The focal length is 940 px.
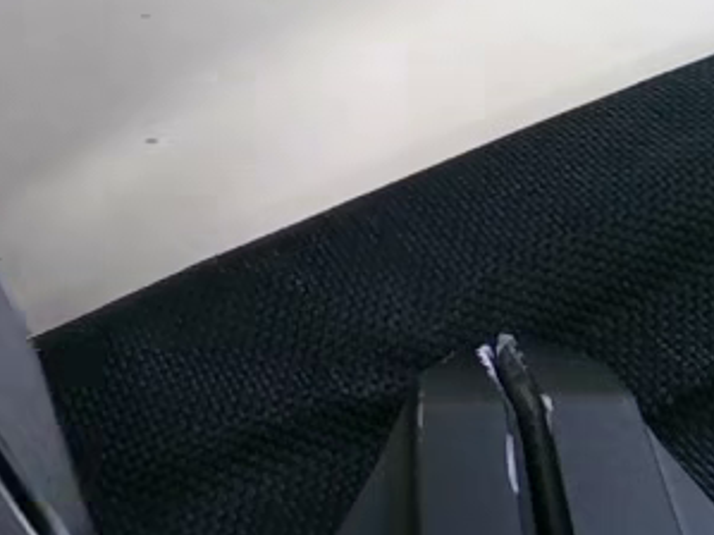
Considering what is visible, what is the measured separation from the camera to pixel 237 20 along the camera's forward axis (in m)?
0.149

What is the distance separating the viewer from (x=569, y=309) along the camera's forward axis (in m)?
0.108

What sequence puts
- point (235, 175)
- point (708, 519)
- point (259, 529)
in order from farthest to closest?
point (235, 175)
point (259, 529)
point (708, 519)

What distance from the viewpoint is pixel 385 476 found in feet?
0.239

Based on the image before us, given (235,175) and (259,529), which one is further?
(235,175)

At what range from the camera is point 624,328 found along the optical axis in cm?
10.5

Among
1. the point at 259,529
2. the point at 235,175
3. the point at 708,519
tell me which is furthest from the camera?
the point at 235,175

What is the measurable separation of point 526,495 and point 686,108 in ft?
0.215

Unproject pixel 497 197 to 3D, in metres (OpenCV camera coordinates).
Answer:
(0.018, -0.009, 0.116)

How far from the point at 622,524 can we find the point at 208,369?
0.185ft

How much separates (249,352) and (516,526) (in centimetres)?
5.1

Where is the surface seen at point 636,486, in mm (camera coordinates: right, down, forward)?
(21, 16, 67)

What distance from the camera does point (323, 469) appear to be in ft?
0.327

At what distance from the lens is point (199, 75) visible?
0.141 m

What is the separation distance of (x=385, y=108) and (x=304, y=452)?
2.11 inches

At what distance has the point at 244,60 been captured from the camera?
5.61 inches

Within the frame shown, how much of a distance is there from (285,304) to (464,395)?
40mm

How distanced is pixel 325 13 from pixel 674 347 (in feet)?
0.257

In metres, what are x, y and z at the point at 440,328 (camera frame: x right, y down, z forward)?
(0.010, 0.007, 0.109)

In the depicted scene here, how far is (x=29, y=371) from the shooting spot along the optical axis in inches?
3.37

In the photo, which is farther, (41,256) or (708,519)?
(41,256)

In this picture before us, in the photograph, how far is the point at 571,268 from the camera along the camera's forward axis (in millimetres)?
110
